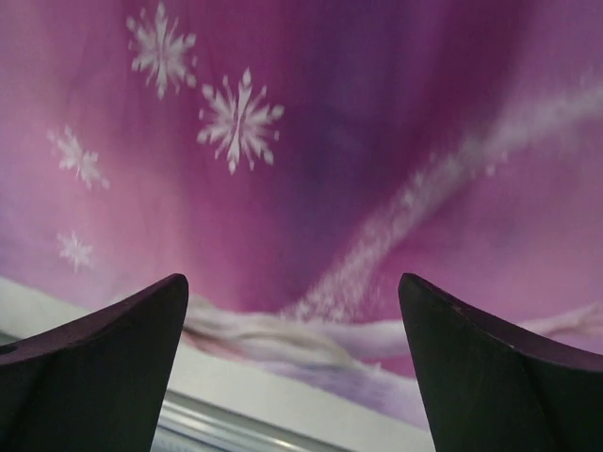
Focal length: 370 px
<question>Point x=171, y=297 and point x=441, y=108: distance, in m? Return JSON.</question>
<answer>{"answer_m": 0.123}</answer>
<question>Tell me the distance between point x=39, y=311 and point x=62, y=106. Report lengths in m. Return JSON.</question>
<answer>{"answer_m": 0.260}</answer>
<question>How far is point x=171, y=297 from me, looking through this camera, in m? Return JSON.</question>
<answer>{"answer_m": 0.131}</answer>
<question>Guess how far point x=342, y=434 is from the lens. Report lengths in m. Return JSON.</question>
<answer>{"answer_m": 0.324}</answer>
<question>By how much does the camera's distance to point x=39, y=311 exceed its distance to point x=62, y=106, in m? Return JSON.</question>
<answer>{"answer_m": 0.167}</answer>
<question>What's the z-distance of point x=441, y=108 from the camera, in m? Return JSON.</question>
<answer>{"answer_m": 0.142}</answer>
